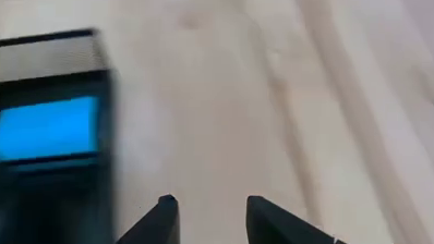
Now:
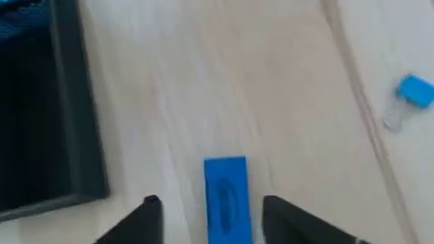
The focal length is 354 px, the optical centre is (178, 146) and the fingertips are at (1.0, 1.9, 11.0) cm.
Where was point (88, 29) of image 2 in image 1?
[118, 177]
